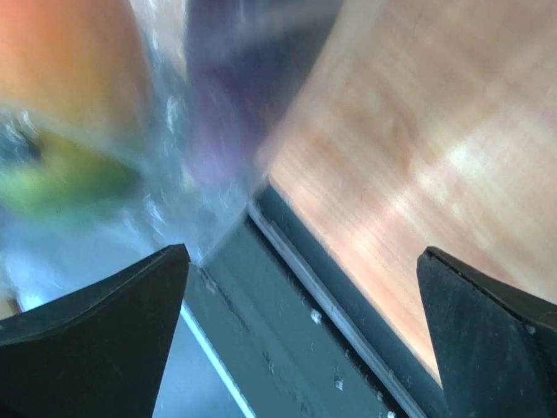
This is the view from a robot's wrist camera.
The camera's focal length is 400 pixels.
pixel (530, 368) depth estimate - 0.072 m
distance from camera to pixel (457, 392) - 0.108 m
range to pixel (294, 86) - 0.230 m
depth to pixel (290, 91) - 0.232 m
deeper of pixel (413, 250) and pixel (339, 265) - pixel (339, 265)
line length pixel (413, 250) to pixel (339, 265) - 0.049 m
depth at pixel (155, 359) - 0.122 m
